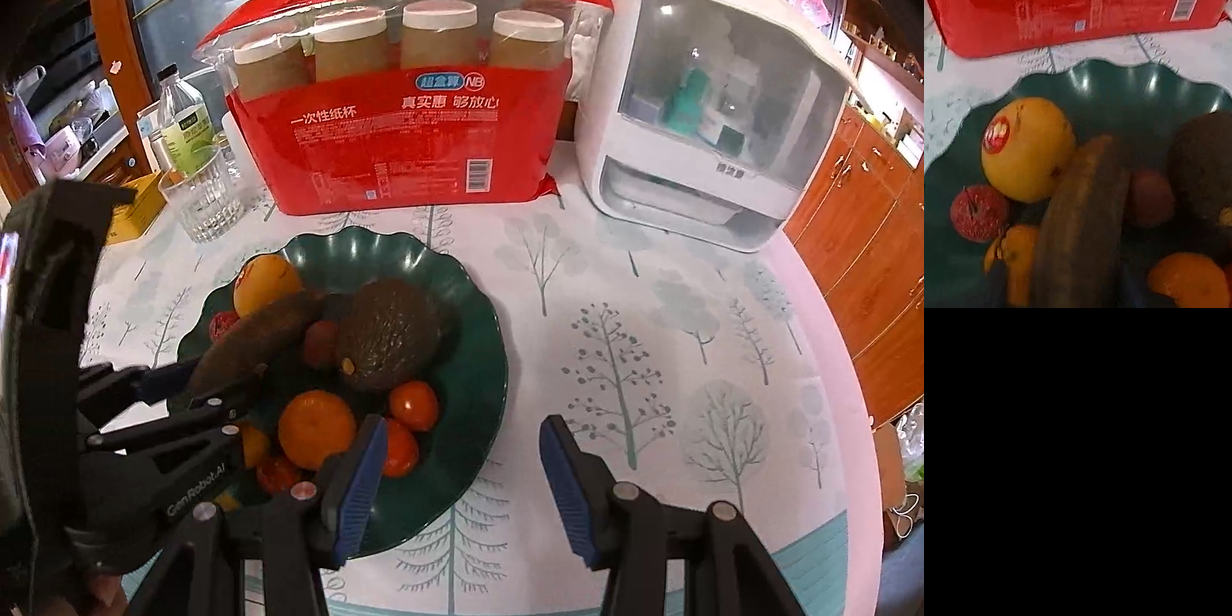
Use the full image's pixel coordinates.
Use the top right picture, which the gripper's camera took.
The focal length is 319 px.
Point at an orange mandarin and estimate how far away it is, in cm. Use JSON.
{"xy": [1192, 288], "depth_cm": 12.7}
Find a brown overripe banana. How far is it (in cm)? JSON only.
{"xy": [1083, 278], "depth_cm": 10.6}
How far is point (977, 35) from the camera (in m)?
0.230
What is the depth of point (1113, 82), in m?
0.211
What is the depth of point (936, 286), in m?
0.149
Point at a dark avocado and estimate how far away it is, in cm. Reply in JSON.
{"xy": [1218, 169], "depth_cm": 13.4}
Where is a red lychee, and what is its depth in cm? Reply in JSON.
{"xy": [980, 210], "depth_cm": 15.7}
